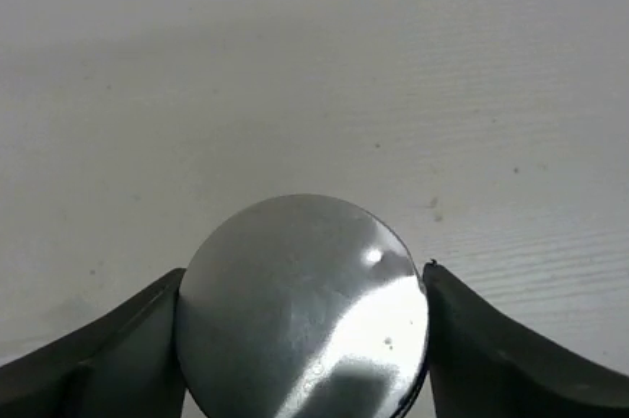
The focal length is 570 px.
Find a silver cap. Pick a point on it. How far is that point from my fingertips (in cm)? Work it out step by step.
Where the fingertips would meet: at (309, 282), depth ≈ 14.9 cm
Silver cap: at (300, 325), depth ≈ 11.9 cm
Ahead = object depth - fingertip depth = 11.9 - 14.9 = -3.0 cm
Right of the fingertips ≈ -0.1 cm
Down from the fingertips ≈ 0.5 cm
Distance = sqrt(ahead^2 + right^2 + down^2) = sqrt((-3.0)^2 + (-0.1)^2 + 0.5^2) = 3.0 cm
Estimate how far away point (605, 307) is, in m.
0.264
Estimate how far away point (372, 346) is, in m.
0.118
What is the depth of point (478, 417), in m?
0.094
